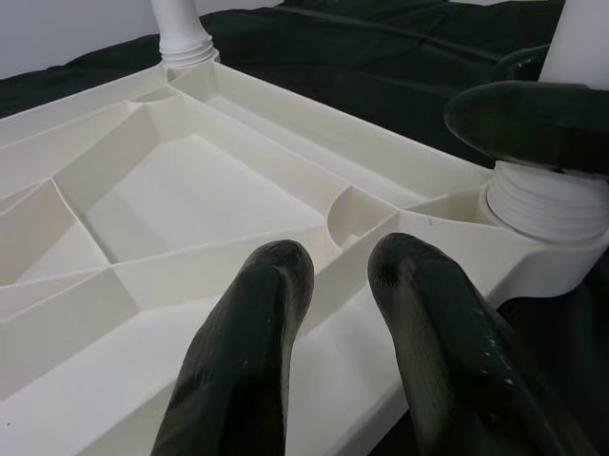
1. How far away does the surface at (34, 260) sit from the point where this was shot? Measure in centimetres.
Estimated at 20.2 centimetres.
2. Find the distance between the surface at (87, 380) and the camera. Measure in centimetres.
Looks like 15.5 centimetres.
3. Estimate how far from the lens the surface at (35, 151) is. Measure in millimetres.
Close to 258 millimetres.
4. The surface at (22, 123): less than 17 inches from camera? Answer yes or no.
Yes
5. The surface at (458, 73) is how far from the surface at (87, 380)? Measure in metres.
Around 0.353 metres, point to point.
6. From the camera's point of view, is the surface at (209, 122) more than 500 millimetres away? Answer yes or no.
No
